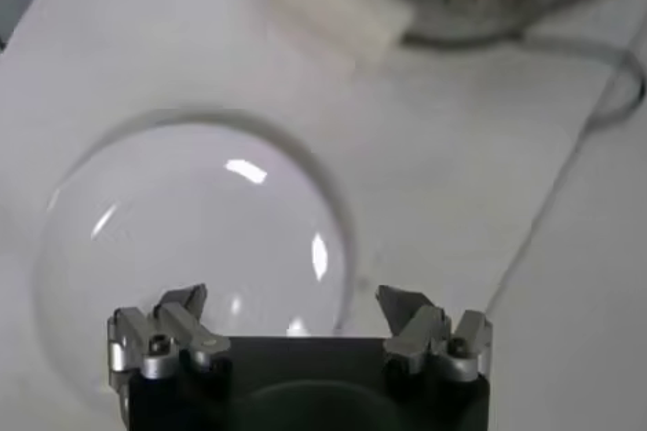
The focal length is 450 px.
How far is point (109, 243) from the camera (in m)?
0.45
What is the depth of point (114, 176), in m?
0.44
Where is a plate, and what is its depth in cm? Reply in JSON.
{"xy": [200, 237], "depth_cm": 46.5}
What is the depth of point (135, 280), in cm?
45.8
